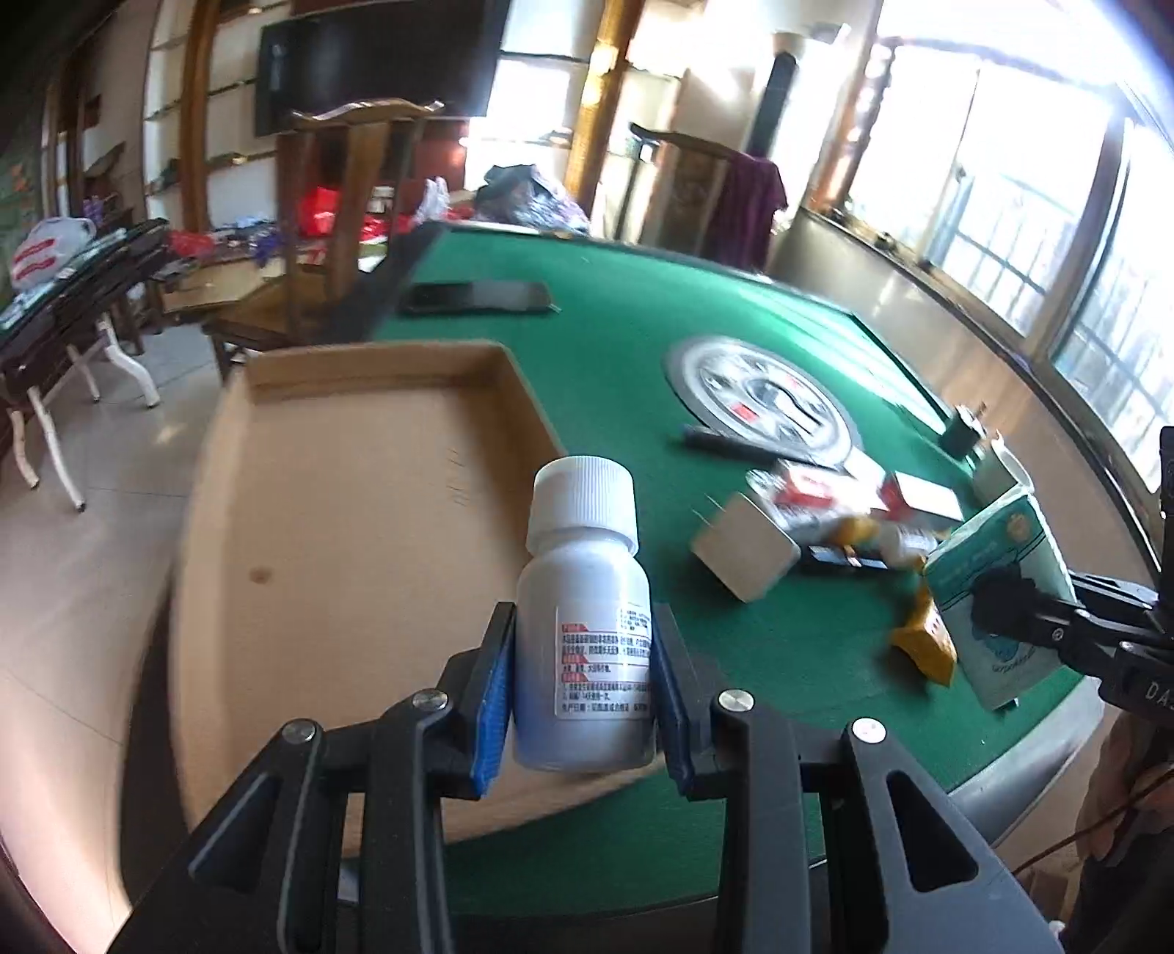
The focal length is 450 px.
the white bottle seen at column 585, row 617 span across ... 3.1 cm
more distant: the cardboard tray seen at column 356, row 534 or the black phone seen at column 430, row 299 ... the black phone
distance from camera to the white bottle seen at column 585, row 617 ... 9.7 cm
Distance (the white bottle seen at column 585, row 617, the black phone seen at column 430, row 299) ... 43.6 cm
